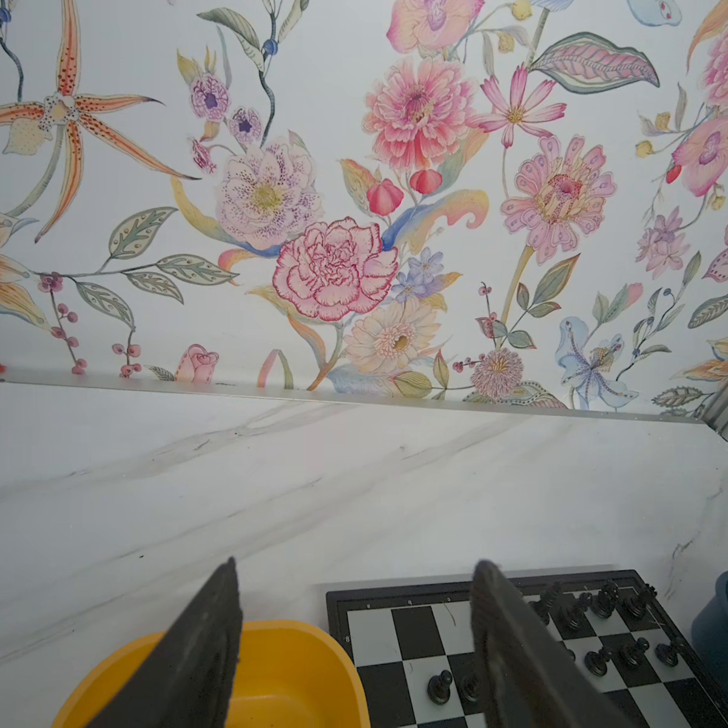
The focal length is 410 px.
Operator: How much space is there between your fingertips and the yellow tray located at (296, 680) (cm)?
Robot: 24.6
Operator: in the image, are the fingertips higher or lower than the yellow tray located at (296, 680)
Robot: higher
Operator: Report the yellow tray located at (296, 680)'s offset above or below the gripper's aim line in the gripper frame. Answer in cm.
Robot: down 22.3
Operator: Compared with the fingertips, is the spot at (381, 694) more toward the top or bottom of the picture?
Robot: bottom
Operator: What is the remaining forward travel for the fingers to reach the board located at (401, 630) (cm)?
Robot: 13.2
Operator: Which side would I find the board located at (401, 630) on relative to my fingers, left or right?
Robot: right
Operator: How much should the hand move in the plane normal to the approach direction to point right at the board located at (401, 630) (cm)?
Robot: right 3.7 / down 23.5
